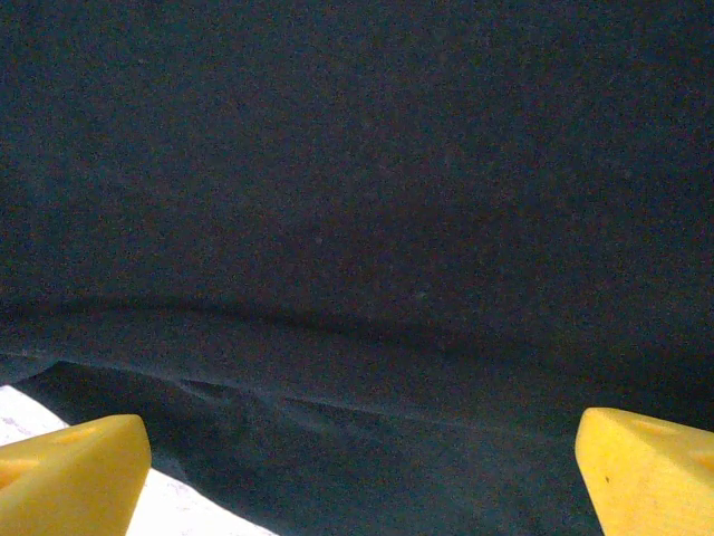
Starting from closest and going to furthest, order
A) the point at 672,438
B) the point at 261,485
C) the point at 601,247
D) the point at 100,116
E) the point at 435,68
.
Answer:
the point at 672,438 < the point at 601,247 < the point at 435,68 < the point at 261,485 < the point at 100,116

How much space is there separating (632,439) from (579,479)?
87 mm

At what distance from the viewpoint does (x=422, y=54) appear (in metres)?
0.17

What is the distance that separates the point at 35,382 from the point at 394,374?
0.723 ft

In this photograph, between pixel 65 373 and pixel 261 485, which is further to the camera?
pixel 65 373

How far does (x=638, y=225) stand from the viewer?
145 mm

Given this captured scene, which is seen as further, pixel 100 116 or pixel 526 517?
pixel 100 116

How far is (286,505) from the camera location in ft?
0.63

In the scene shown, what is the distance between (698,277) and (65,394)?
0.30m

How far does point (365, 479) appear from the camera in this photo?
0.18 m

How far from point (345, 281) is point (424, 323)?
37 mm

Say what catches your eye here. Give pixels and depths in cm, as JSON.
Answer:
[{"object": "black cloth", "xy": [357, 201], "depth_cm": 18.2}]

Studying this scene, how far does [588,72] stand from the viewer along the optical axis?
0.498 feet

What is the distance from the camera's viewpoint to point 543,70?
15.7 cm

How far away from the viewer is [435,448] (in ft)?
0.55

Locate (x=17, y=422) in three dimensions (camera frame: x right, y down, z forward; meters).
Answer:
(-0.214, 0.097, 0.271)

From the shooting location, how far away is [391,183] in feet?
0.58

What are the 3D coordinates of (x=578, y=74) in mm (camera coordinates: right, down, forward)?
(78, -69, 153)
